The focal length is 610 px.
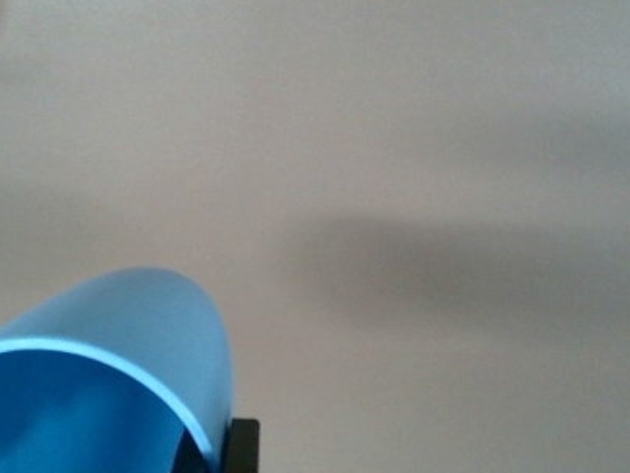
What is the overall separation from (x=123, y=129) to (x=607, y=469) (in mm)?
443

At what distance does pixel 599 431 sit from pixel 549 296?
121 millimetres

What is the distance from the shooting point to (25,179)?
42.4 cm

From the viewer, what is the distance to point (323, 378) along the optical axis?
1.533 feet

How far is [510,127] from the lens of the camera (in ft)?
1.315

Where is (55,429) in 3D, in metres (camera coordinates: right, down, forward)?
(-0.087, 0.065, 0.197)

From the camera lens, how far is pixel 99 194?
0.426 metres

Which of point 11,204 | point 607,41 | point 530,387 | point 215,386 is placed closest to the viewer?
point 215,386

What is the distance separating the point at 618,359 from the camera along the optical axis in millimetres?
451

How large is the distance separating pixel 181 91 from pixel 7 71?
4.85 inches

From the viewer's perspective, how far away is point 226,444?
145 millimetres

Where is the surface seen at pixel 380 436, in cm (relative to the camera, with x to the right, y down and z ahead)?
(5.0, 15.7, 48.2)

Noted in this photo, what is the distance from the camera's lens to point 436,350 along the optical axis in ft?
1.492

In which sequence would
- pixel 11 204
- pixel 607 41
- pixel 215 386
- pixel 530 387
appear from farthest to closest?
pixel 530 387 → pixel 11 204 → pixel 607 41 → pixel 215 386

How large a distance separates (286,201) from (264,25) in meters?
0.117

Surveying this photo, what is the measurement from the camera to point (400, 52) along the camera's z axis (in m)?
0.388

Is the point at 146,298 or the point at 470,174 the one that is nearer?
the point at 146,298

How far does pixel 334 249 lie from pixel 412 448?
17.8cm

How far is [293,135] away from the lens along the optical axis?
0.407 meters

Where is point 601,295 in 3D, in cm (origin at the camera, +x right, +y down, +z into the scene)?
(19.7, 4.1, 43.6)

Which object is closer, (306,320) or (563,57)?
(563,57)

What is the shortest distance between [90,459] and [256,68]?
10.69 inches

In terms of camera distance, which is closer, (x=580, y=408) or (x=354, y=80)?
(x=354, y=80)
